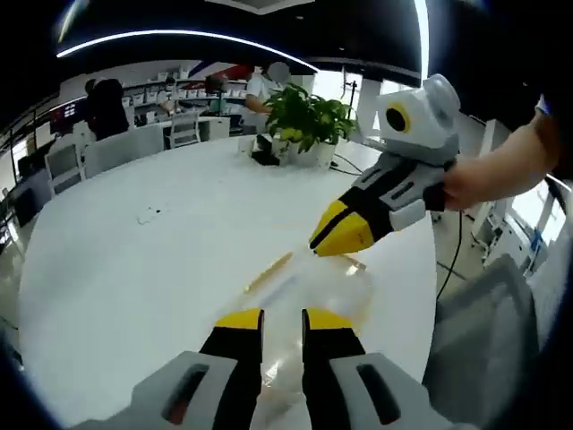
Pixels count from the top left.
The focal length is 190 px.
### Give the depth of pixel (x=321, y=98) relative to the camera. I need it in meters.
Approx. 0.601 meters

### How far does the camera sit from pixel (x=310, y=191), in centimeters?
Approx. 54.3 centimeters

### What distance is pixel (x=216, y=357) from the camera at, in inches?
Approx. 2.2 inches

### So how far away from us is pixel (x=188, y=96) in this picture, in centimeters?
Approx. 415.8 centimeters

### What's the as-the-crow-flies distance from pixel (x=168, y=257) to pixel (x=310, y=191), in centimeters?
Approx. 41.0 centimeters

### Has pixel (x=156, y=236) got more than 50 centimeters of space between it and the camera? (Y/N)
N

